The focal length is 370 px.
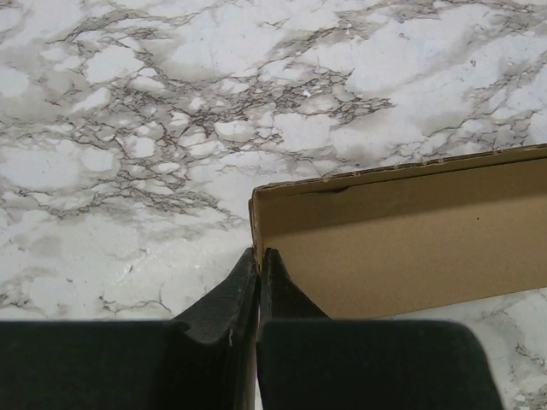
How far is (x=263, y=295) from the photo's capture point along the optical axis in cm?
9.8

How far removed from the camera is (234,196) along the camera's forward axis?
0.355 m

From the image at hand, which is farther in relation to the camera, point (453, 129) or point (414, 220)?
point (453, 129)

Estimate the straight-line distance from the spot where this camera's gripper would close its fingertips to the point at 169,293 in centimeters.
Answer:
21.4

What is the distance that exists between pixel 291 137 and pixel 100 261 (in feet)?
0.705

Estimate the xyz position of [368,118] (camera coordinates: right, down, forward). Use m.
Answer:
(0.097, -0.088, 0.375)

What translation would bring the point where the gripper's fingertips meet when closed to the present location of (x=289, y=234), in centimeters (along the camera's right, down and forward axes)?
(1.2, -0.7, 2.5)

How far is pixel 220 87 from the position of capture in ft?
1.243

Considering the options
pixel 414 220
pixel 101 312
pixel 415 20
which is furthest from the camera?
pixel 415 20

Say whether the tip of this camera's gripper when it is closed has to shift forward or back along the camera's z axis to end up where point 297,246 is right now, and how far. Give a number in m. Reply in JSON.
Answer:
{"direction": "forward", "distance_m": 0.025}

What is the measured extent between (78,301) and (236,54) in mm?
284

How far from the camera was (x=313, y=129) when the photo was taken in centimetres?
37.1

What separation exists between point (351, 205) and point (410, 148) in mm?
227

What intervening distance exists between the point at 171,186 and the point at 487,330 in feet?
1.062

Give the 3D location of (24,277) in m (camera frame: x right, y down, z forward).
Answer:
(-0.224, 0.065, 0.335)

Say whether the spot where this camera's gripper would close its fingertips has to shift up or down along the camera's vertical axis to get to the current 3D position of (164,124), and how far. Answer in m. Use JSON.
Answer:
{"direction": "up", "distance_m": 0.100}

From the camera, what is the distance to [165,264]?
0.340m

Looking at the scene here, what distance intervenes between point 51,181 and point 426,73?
0.392 metres

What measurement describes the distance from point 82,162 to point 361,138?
274 millimetres

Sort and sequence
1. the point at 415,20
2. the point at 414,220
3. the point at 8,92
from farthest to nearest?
the point at 415,20
the point at 8,92
the point at 414,220

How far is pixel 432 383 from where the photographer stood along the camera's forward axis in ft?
0.100

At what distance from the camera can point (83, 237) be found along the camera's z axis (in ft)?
1.127

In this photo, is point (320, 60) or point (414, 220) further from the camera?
point (320, 60)

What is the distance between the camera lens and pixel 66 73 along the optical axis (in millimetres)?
378

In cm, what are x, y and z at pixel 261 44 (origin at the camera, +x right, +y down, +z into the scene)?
(-1.3, -16.8, 39.0)

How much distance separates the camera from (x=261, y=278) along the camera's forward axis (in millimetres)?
112
